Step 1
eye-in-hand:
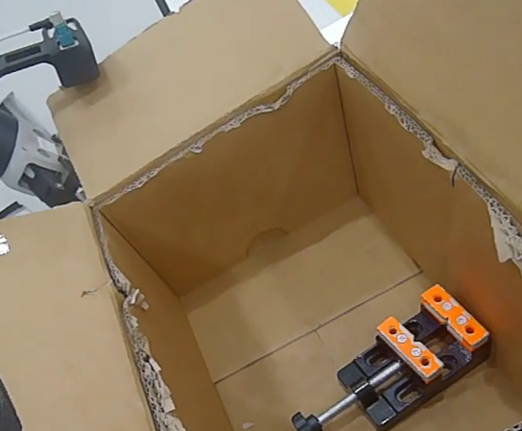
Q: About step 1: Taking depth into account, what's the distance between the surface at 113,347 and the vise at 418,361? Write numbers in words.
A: Twenty-two centimetres
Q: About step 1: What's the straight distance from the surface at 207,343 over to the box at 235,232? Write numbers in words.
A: Eleven centimetres
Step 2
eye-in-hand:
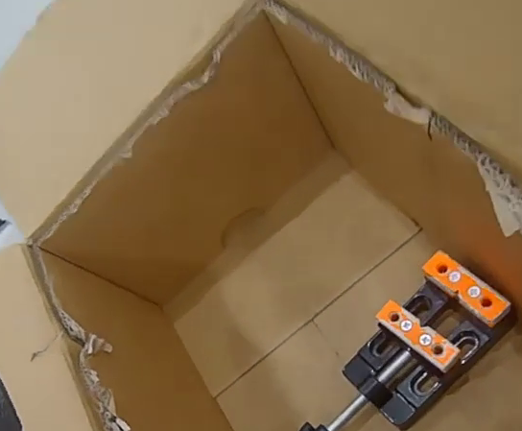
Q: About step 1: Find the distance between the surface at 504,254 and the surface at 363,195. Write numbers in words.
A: Twenty-one centimetres
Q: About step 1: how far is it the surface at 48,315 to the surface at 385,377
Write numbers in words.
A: Twenty-five centimetres
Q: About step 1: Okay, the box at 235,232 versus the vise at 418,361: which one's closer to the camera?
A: The vise
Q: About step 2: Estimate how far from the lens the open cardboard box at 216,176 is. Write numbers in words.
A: Thirty-eight centimetres
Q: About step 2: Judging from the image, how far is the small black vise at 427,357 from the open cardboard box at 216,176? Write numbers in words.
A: Twenty-one centimetres
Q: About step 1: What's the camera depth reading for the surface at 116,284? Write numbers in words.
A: Thirty-four centimetres
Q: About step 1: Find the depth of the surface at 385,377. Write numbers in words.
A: Thirty-six centimetres
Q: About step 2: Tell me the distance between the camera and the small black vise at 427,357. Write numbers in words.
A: Twenty-nine centimetres
